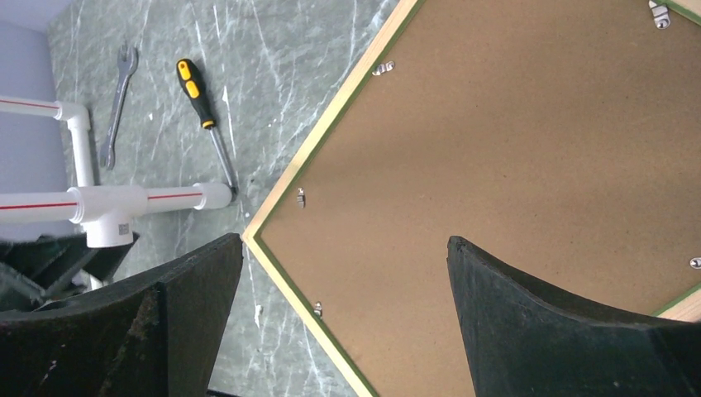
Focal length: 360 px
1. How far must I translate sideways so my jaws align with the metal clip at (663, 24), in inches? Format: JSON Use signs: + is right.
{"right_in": 8.5}
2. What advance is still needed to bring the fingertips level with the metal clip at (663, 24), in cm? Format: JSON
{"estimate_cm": 16.8}
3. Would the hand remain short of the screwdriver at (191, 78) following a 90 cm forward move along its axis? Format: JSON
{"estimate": false}
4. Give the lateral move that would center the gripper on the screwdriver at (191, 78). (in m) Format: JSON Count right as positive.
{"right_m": -0.218}
